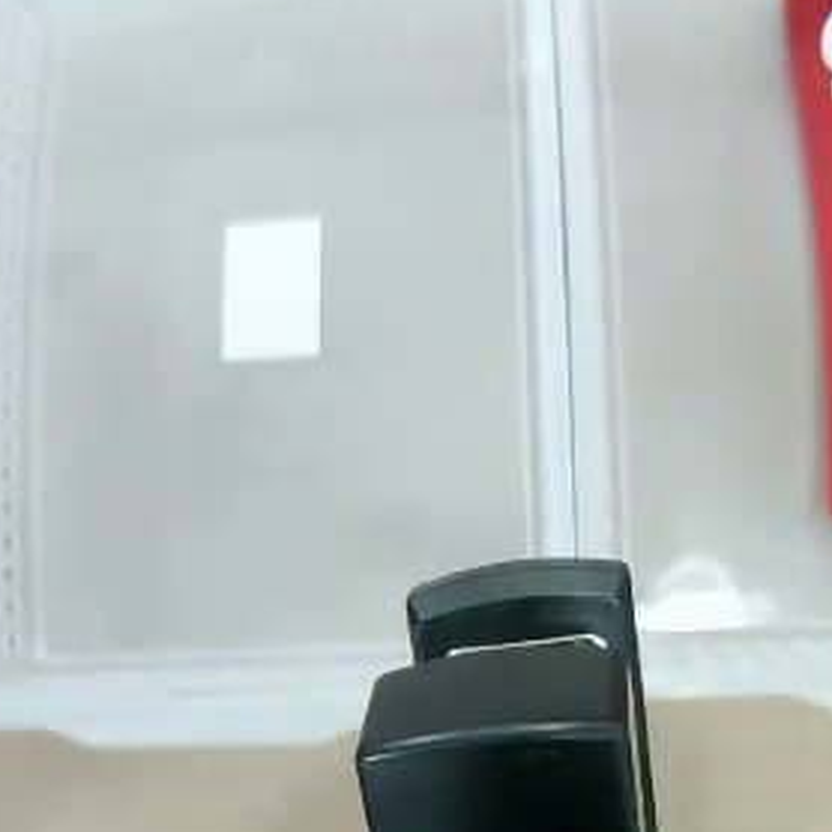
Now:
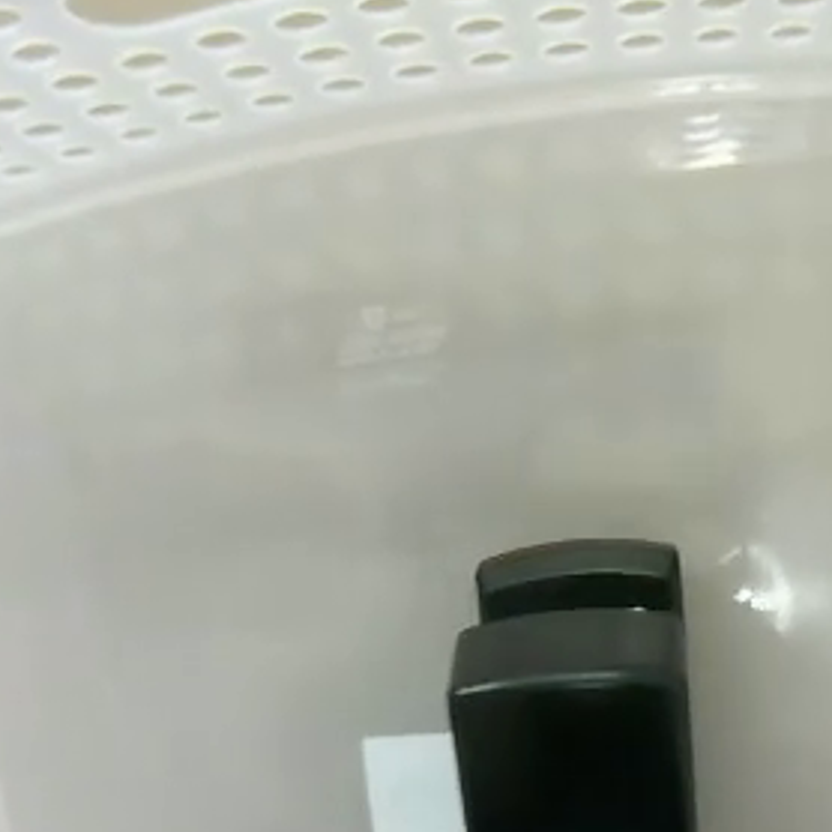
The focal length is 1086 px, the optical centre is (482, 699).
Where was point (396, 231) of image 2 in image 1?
[276, 24]
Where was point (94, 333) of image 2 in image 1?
[136, 63]
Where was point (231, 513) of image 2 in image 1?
[185, 135]
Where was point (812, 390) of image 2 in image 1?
[448, 82]
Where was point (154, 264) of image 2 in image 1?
[168, 36]
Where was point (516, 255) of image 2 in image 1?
[325, 33]
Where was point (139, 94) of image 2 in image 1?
out of view
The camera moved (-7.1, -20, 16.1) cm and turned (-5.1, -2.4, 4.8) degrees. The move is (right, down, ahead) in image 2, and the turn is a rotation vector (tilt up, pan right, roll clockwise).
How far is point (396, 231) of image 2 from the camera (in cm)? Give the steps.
Match in image 1: (276, 24)
Lens distortion: too large to triangulate
Depth ≈ 16.8 cm
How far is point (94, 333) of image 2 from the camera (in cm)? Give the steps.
Match in image 1: (136, 63)
Lens distortion: too large to triangulate
Depth ≈ 17.8 cm
